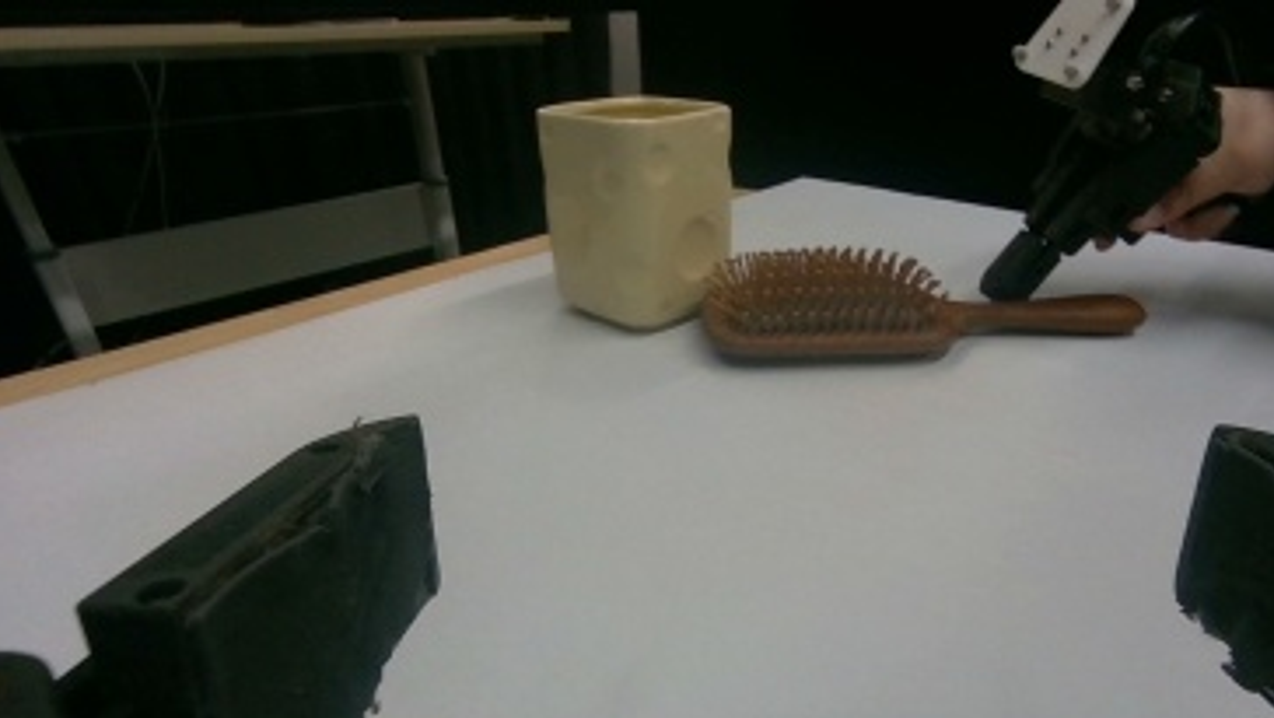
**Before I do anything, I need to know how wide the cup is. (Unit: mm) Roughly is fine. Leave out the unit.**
98

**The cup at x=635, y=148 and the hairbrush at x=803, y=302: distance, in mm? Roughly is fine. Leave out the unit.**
109

